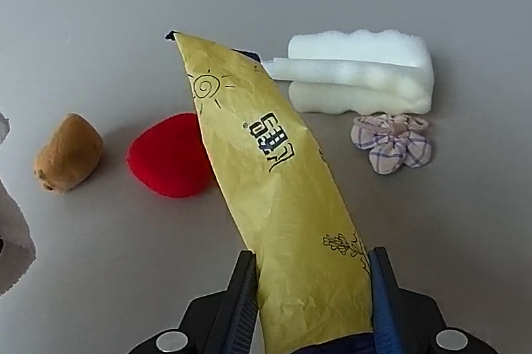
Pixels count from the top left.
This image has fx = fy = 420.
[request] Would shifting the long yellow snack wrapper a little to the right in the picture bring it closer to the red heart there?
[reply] no
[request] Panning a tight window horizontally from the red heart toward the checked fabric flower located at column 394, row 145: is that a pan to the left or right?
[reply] right
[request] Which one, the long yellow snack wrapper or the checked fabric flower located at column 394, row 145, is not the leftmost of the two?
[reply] the checked fabric flower
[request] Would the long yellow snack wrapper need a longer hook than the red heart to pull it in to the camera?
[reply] no
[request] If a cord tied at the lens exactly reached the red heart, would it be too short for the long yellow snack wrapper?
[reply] no
